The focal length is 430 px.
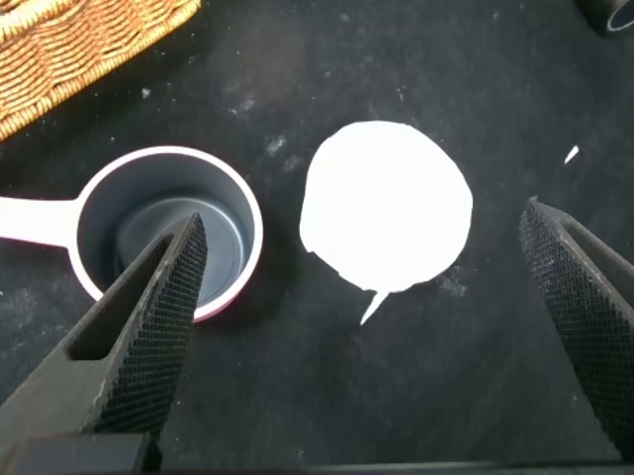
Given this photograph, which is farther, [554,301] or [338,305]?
[338,305]

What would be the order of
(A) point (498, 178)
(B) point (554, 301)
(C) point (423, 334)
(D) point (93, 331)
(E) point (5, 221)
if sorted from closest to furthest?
(D) point (93, 331) → (B) point (554, 301) → (E) point (5, 221) → (C) point (423, 334) → (A) point (498, 178)

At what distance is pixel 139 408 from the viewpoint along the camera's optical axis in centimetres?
7.5

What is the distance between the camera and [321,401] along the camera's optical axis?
0.242 m

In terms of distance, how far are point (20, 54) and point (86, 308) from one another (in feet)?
0.438

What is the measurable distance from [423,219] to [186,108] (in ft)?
0.549

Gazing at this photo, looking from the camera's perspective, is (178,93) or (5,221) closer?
(5,221)

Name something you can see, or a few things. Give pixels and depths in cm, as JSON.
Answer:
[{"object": "disc", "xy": [386, 205], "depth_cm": 25.1}, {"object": "pot", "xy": [134, 227], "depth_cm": 25.1}]

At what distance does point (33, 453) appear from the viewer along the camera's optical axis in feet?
0.182

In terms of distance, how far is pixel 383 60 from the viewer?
1.057 feet

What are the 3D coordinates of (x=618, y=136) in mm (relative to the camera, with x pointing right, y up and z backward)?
(254, 85, -348)

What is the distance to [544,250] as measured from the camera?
108 millimetres

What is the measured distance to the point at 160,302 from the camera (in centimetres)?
8.6

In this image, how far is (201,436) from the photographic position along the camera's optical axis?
0.739ft

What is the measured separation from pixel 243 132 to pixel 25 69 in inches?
4.74

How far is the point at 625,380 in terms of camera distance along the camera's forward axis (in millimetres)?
79

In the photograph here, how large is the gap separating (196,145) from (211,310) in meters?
0.123

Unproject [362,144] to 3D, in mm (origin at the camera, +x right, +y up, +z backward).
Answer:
(28, 57, -260)
